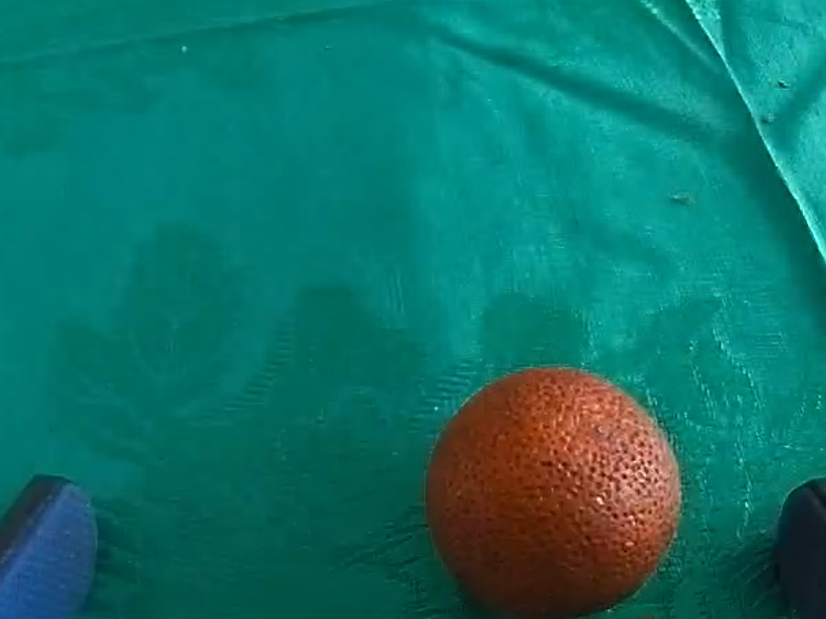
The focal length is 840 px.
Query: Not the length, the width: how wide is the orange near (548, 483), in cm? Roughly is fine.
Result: 3 centimeters
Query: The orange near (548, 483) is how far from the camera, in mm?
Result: 88 millimeters
